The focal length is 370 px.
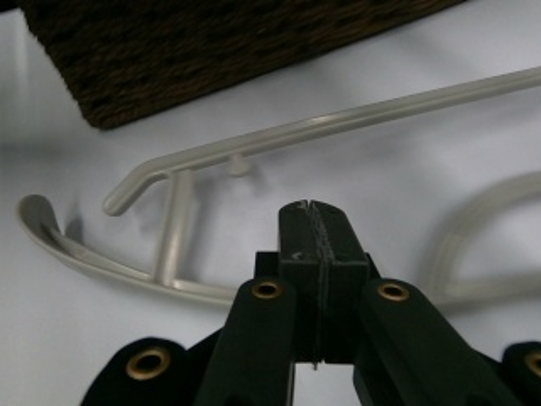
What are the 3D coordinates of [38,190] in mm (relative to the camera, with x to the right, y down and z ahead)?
(-126, -7, 199)

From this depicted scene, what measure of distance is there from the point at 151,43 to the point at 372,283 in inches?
6.44

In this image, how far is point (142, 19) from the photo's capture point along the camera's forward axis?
6.73 inches

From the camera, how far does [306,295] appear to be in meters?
0.076

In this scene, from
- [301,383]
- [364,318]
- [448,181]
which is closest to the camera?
[364,318]

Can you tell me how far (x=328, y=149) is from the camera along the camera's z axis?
0.192 metres

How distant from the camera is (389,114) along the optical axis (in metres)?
0.191

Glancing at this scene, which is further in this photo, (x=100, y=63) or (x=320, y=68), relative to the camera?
(x=320, y=68)

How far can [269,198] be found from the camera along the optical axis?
17.8cm

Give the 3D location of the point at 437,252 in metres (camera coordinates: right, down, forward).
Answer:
(0.068, 0.020, 0.150)

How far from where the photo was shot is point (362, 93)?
212mm

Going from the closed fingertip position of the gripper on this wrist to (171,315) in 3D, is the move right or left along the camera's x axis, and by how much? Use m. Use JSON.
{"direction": "left", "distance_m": 0.050}

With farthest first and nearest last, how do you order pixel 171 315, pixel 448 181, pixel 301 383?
pixel 448 181, pixel 171 315, pixel 301 383

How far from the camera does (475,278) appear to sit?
0.467 ft

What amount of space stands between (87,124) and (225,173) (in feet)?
0.331

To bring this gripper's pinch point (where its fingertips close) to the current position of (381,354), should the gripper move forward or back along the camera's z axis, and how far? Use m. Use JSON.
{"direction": "back", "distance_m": 0.052}

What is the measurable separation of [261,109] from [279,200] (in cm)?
6.5

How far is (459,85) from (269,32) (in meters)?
0.107

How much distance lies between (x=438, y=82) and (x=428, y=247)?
4.38 inches

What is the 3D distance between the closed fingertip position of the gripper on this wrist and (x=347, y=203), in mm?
65

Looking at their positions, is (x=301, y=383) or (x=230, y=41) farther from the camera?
(x=230, y=41)

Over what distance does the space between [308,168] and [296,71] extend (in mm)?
76

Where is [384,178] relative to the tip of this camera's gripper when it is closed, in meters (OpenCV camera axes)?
(0.046, -0.018, 0.064)

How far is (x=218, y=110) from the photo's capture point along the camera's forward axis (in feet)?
0.706

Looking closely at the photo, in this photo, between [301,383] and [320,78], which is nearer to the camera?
[301,383]

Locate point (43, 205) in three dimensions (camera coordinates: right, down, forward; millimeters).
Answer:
(-109, 1, 176)

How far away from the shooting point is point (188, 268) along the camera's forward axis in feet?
0.531
